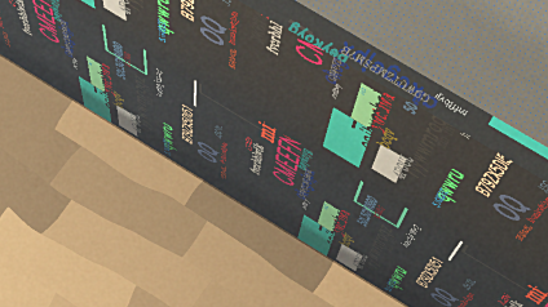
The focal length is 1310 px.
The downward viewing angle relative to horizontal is 69°.
